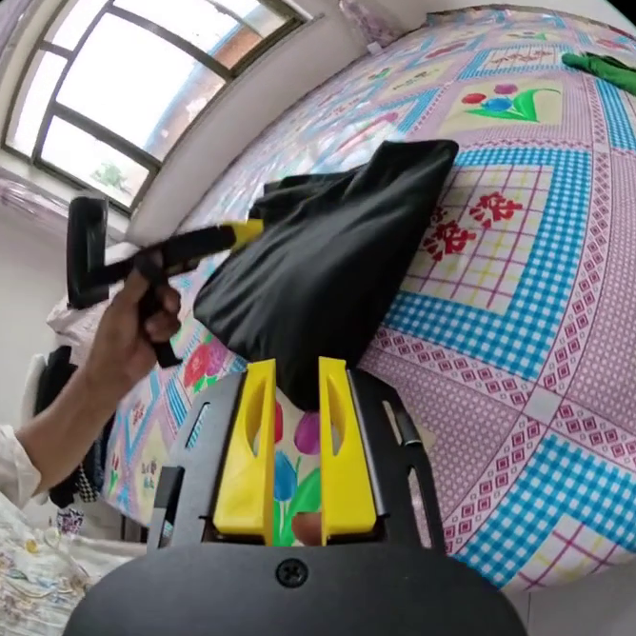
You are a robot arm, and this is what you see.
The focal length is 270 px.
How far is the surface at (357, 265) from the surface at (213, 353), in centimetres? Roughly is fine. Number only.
31
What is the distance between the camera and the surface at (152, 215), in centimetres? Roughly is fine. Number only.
191
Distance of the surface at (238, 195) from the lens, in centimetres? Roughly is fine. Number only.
95
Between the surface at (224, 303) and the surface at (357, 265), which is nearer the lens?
surface at (357, 265)
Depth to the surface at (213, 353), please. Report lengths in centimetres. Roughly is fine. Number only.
43
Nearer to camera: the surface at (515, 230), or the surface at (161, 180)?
surface at (515, 230)
